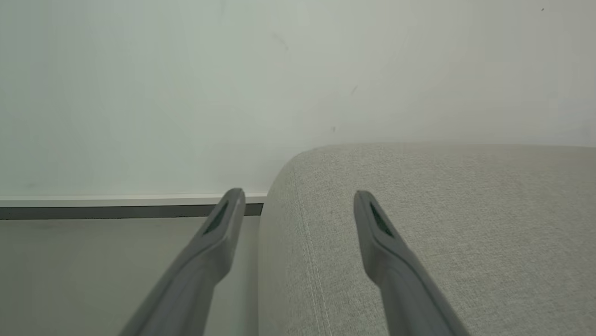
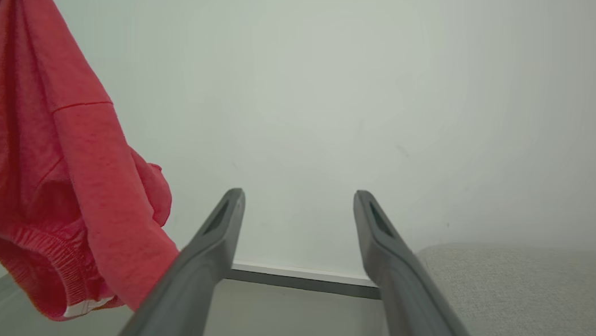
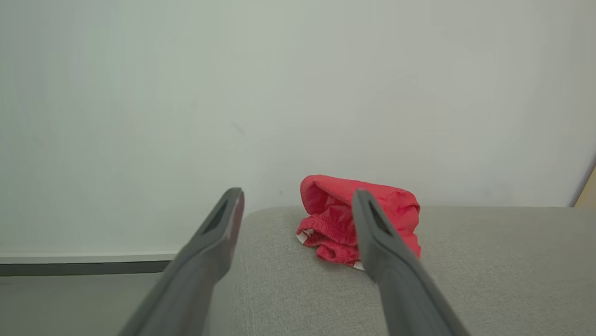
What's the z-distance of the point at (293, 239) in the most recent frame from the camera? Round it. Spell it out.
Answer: seventeen inches
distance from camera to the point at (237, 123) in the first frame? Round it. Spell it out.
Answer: twenty-four inches
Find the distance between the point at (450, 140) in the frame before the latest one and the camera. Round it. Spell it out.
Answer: twenty-five inches
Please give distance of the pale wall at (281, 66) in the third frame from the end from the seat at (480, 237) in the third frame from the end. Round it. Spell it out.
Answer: eighteen inches
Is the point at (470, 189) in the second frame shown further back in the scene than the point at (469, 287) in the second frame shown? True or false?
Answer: true
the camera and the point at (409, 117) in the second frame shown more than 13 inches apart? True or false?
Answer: true
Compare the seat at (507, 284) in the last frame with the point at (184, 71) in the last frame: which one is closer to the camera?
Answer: the seat at (507, 284) in the last frame
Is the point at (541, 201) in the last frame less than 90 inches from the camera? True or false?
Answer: true
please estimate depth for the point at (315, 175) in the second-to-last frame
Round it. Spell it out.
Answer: twenty-nine inches
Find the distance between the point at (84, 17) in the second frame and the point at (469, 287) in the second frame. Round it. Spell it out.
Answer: forty inches
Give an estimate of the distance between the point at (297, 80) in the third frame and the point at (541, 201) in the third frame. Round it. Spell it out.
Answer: forty-five inches
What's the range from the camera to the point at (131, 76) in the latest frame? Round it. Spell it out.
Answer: twenty-four inches
